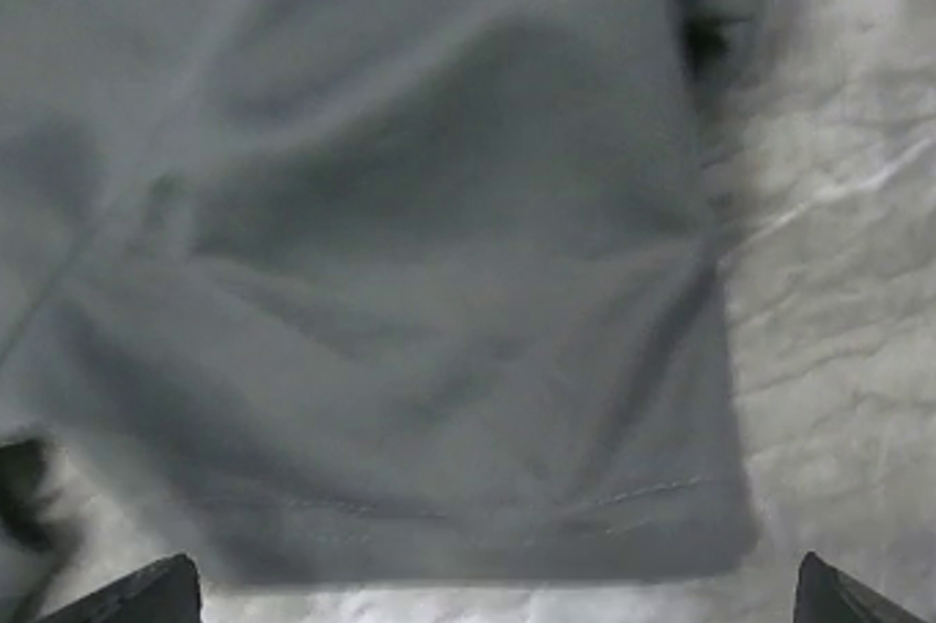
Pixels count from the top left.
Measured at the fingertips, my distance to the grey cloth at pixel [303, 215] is 3.8 inches.
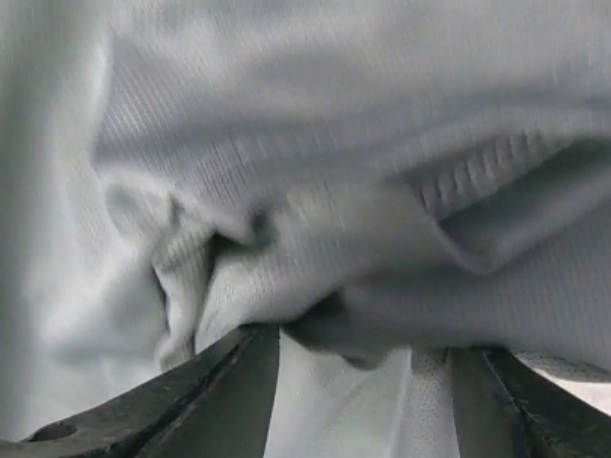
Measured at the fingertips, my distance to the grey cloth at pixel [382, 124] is 2.0 inches.
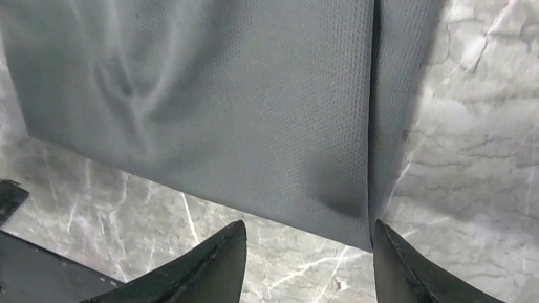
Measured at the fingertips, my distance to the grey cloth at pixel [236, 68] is 2.8 inches.
